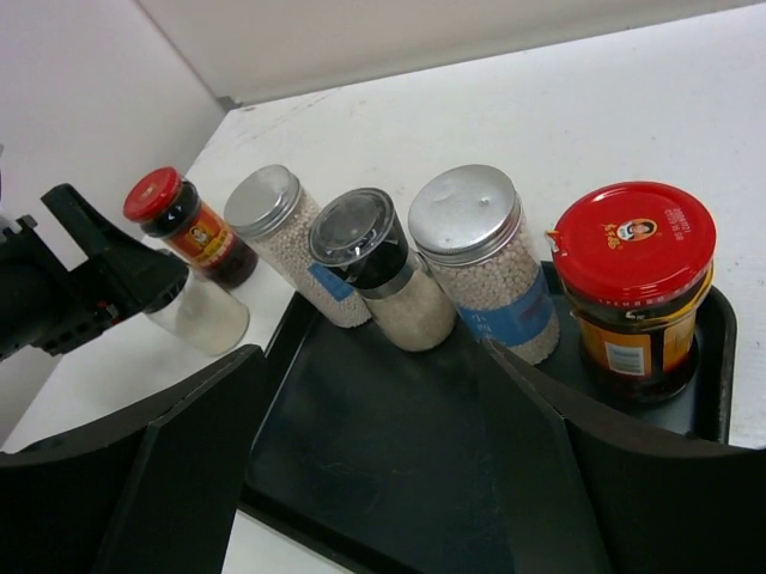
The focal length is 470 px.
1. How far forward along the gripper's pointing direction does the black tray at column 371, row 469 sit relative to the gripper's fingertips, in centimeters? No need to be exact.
4cm.
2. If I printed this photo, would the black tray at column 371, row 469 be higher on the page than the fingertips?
No.
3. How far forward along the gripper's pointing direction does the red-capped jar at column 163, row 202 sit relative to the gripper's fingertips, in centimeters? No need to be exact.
27cm.
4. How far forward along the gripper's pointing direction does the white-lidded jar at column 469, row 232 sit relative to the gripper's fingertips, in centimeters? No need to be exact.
9cm.
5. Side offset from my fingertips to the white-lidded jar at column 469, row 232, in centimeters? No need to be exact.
5cm right.
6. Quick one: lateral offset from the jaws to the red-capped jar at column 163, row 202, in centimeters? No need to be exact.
20cm left.
